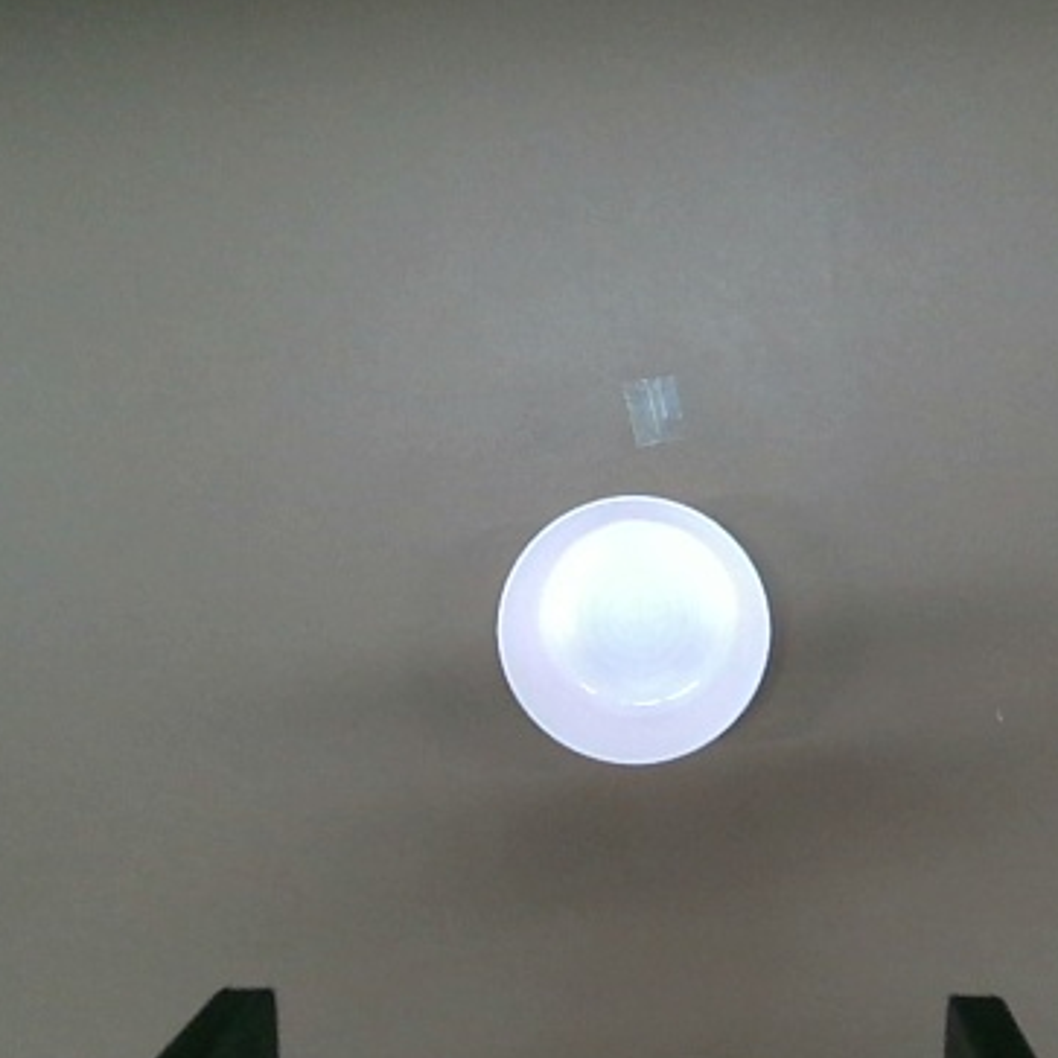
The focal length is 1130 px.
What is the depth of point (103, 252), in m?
0.518
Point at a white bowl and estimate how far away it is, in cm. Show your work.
Position in the image: (631, 607)
Opposite edges: (499, 629), (767, 629)
Span in the image = 767 − 499 = 268 px
True span ≈ 12.4 cm
Distance = focal length × true span / span in the image = 1130 × 12.4 / 268 = 52.3 cm
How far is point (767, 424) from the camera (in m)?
0.530
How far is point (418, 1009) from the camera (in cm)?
56.8
